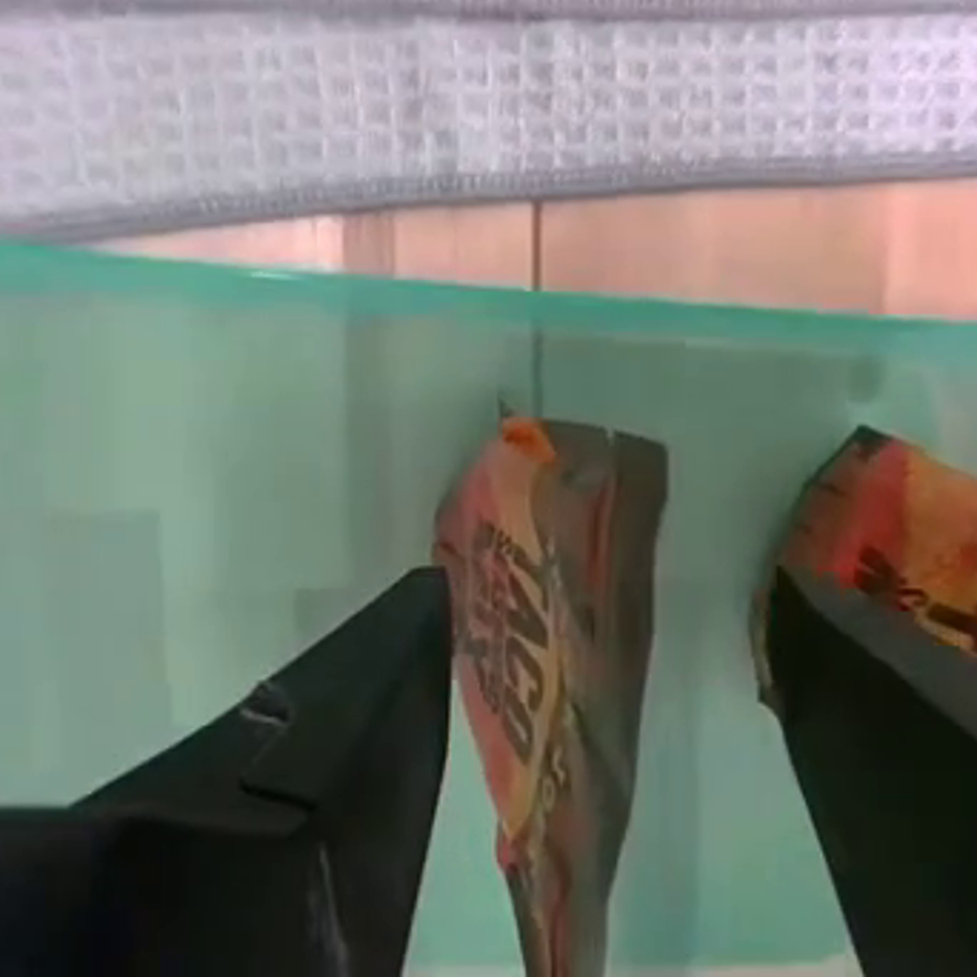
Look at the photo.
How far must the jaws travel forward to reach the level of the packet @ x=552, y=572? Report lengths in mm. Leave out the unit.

23

